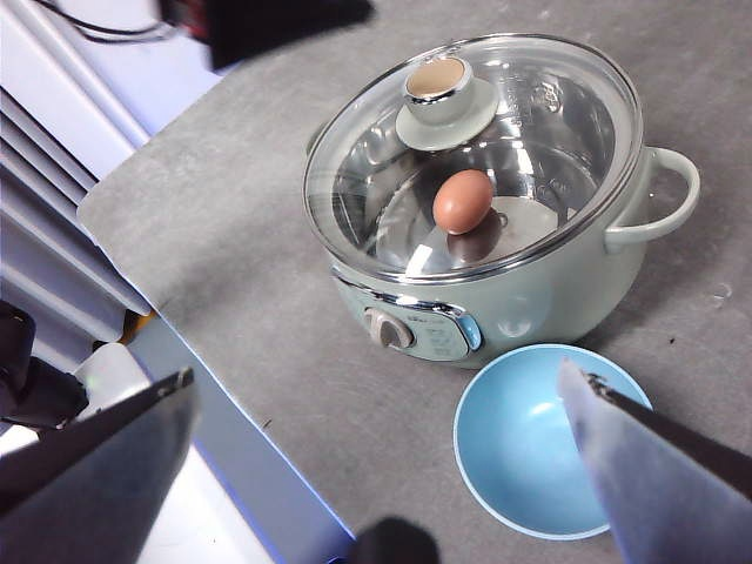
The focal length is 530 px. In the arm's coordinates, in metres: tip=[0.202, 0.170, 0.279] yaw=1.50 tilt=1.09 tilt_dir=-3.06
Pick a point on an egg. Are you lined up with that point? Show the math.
Egg: pixel (463, 200)
Going straight down, the gripper lands: below the image
Offset right in the image ≈ 0.014 m
Offset up in the image ≈ 0.252 m
Image right, in the arm's axes = (cos(yaw), sin(yaw)) = (cos(1.50), sin(1.50)) = (0.071, 0.997)
Image up, in the arm's axes = (-sin(yaw), cos(yaw)) = (-0.997, 0.071)
Move = offset right × image right + offset up × image up = 0.014 × (0.071, 0.997) + 0.252 × (-0.997, 0.071) = (-0.250, 0.032) m
Target = tip + move = (0.202, 0.170) + (-0.250, 0.032) = (-0.048, 0.202) m
Distance to move = √((-0.250)² + 0.032²) = 0.252 m
Lined up (within 0.02 m)? 0.252 ≥ 0.02, so no
